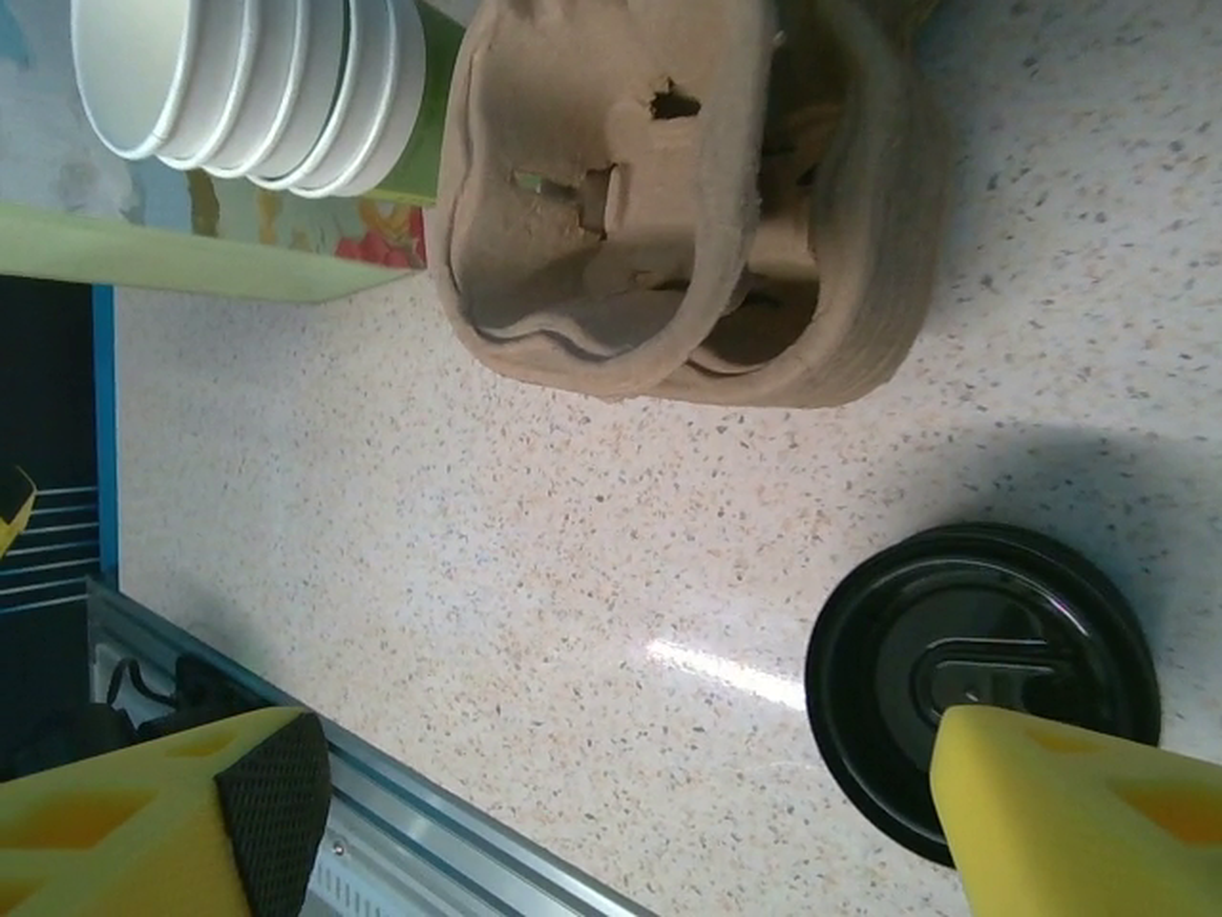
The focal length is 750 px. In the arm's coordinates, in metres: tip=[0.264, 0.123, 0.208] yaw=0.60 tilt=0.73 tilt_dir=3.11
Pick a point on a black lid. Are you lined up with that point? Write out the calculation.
Black lid: pixel (969, 612)
Where the gripper would land if lowered straight down: (929, 562)
Gap right in the picture: about 0.009 m
Gap up in the picture: about -0.015 m
Picture right, in the arm's axes = (cos(yaw), sin(yaw)) = (cos(0.60), sin(0.60)) = (0.825, 0.565)
Picture up, in the arm's axes = (-sin(yaw), cos(yaw)) = (-0.565, 0.825)
Move = gap right * picture right + gap up * picture up = 0.009 * (0.825, 0.565) + (-0.015) * (-0.565, 0.825) = (0.016, -0.007) m
Goal = tip + move = (0.264, 0.123) + (0.016, -0.007) = (0.280, 0.116) m
Distance to move = sqrt(0.016^2 + (-0.007)^2) = 0.017 m
Lined up (within 0.02 m)? 0.017 < 0.02, so yes
